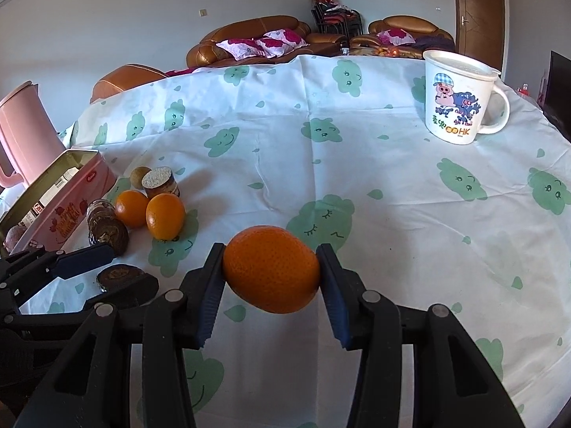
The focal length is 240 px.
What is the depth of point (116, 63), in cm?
183.7
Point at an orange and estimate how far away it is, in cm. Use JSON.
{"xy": [270, 268], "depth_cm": 9.2}
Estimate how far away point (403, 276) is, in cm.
13.2
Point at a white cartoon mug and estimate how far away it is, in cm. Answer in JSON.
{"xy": [459, 83], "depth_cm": 18.0}
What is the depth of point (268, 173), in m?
0.23
